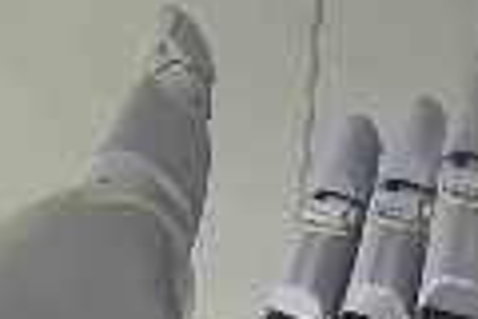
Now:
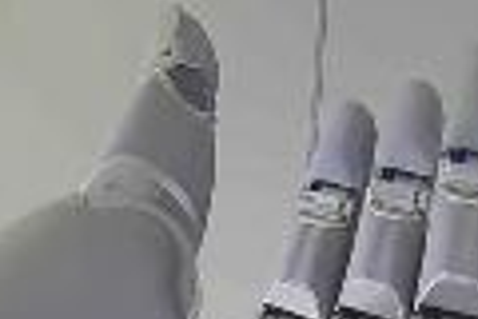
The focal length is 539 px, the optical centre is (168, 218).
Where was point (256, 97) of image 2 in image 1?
[250, 85]
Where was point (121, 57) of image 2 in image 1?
[117, 45]
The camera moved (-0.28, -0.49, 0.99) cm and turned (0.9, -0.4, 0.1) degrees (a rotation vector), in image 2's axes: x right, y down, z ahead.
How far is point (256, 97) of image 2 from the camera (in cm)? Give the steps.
Same point in image 1: (250, 85)
Lens distortion: too large to triangulate
Depth by eye ≈ 88.9 cm
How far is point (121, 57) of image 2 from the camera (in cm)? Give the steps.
Same point in image 1: (117, 45)
Lens distortion: too large to triangulate
Depth by eye ≈ 95.2 cm
